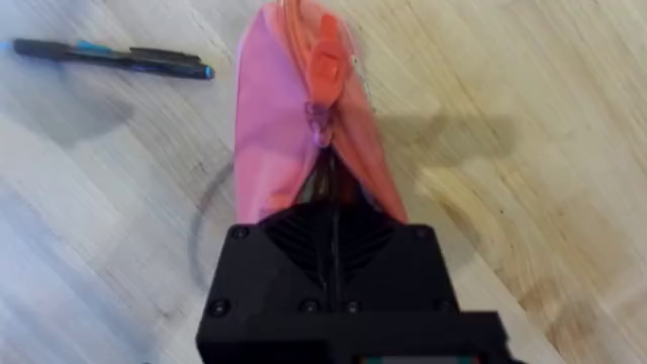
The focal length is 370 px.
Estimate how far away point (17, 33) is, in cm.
25.2
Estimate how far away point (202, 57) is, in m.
0.255
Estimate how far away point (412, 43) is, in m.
0.255
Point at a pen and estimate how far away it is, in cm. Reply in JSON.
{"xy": [172, 64], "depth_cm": 24.8}
